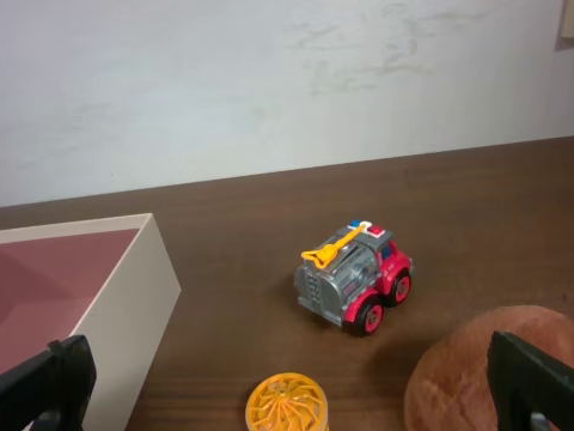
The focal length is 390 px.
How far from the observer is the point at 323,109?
584 millimetres

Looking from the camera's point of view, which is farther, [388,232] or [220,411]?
[388,232]

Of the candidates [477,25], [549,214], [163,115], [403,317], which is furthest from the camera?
[163,115]

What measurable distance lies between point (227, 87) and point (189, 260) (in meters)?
0.27

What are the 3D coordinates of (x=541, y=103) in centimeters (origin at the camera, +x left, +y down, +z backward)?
(-37.1, -16.4, -56.8)

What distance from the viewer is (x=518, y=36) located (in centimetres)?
52.3

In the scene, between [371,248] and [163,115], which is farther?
[163,115]

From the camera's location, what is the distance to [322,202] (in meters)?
0.53

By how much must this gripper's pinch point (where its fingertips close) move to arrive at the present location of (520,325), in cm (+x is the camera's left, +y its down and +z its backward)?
(-12.7, 2.4, -11.3)

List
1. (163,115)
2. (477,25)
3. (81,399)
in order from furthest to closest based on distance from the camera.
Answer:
(163,115) > (477,25) > (81,399)

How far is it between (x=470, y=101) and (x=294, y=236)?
13.44 inches

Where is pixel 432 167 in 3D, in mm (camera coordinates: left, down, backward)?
(-212, -71, -570)

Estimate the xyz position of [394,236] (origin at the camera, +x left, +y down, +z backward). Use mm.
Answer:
(-119, 23, -433)

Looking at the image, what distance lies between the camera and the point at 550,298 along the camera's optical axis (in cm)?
32.4

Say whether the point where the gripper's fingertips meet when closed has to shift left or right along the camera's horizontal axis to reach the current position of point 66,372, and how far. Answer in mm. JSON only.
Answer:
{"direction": "left", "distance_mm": 47}

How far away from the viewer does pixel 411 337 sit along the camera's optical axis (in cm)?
31.1

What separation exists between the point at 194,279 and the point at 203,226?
112mm

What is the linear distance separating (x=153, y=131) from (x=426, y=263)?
45.3 cm

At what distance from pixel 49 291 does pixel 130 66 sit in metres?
0.34

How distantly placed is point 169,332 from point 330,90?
0.40m

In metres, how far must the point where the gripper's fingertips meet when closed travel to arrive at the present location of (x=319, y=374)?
0.22

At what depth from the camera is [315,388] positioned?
0.839ft

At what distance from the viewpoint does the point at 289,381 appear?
0.865ft

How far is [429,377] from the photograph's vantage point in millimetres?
230

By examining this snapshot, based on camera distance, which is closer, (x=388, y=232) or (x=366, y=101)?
(x=388, y=232)

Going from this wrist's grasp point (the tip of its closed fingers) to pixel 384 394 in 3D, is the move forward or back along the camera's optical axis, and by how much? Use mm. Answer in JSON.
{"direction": "forward", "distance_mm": 176}

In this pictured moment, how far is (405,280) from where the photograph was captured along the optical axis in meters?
0.34
